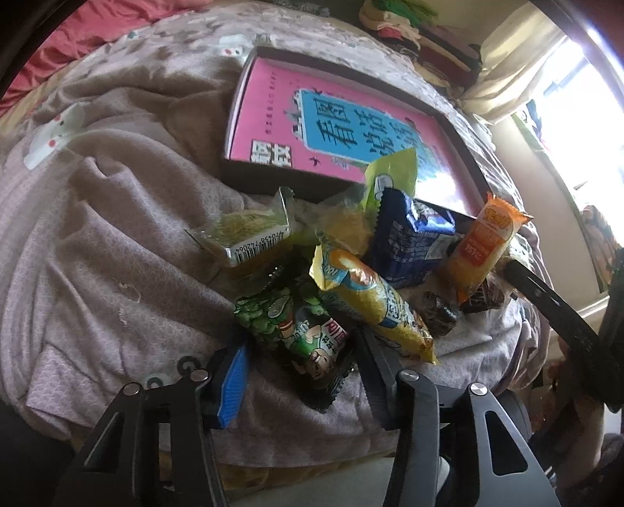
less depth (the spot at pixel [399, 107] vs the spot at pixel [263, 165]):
The spot at pixel [263, 165]
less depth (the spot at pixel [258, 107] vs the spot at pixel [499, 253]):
The spot at pixel [499, 253]
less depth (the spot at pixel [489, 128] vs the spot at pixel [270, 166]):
The spot at pixel [270, 166]
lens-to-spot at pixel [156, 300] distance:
3.6in
